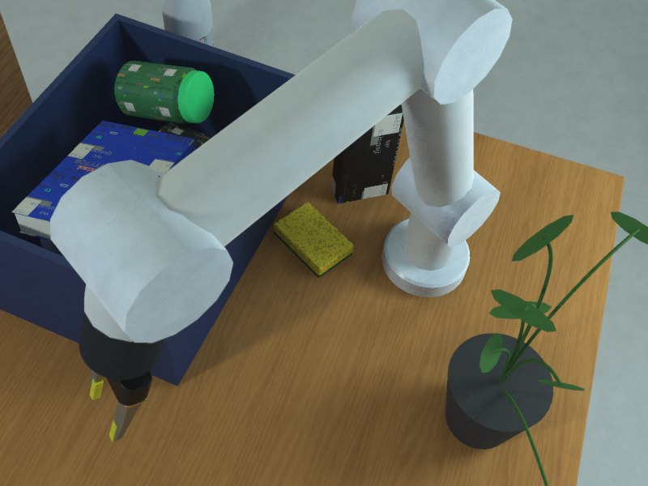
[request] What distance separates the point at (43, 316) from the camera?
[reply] 1.011 meters
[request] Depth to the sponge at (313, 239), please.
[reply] 1.132 meters
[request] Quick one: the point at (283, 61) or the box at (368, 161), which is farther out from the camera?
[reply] The point at (283, 61)
